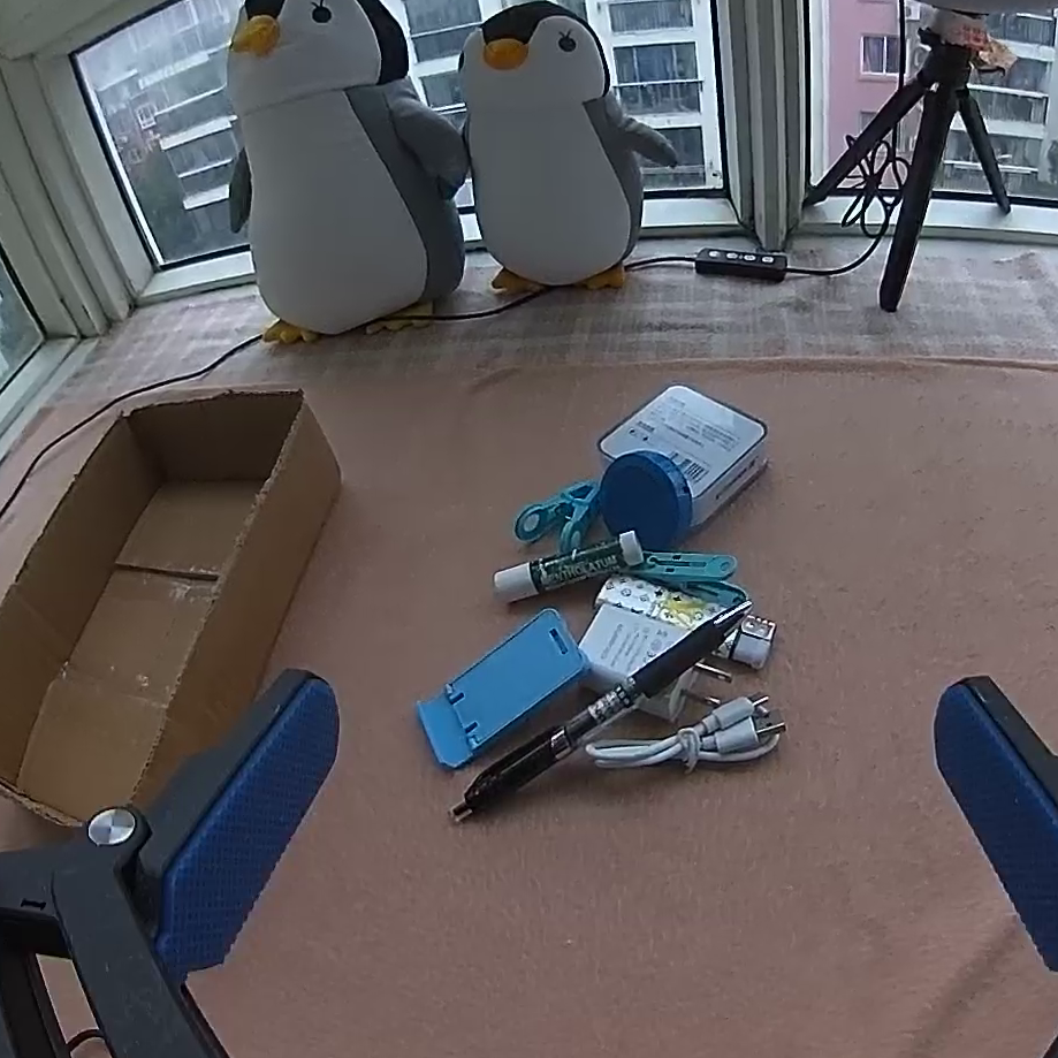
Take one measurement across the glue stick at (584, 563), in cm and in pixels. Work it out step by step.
Real span ≈ 7.2 cm
Edge pixels: (494, 590), (640, 547)
Apparent span = √((640 - 494)² + (590 - 547)²) = 152 px
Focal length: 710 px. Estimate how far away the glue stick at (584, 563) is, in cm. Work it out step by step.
Distance = focal length × real span / apparent span = 710 × 7.2 / 152 = 33.6 cm
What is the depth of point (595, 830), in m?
0.254
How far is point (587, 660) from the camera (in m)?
0.282
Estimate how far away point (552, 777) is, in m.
0.271
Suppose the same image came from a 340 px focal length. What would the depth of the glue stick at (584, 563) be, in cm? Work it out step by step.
Distance = focal length × real span / apparent span = 340 × 7.2 / 152 = 16.1 cm
